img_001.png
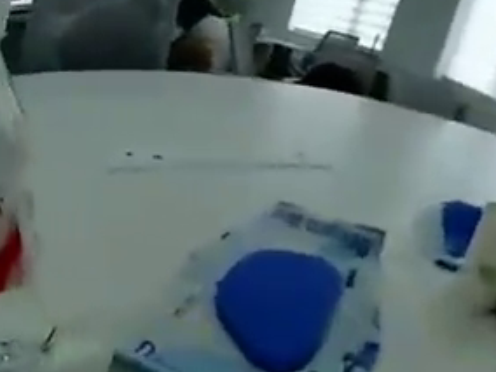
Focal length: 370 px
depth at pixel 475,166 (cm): 61.9
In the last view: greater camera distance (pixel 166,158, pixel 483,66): pixel 483,66
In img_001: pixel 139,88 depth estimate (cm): 70.2
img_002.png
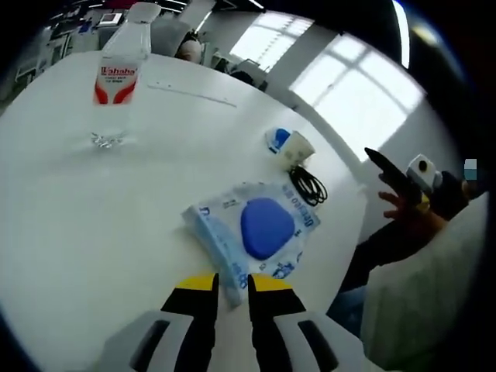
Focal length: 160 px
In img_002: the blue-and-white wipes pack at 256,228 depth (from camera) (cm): 19.9
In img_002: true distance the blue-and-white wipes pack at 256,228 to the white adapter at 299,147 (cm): 23.4
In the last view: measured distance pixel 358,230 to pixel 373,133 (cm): 203.5
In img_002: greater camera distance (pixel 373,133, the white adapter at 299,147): pixel 373,133
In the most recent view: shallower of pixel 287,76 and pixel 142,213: pixel 142,213
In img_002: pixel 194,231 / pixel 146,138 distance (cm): 15.4
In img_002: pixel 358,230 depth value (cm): 42.4
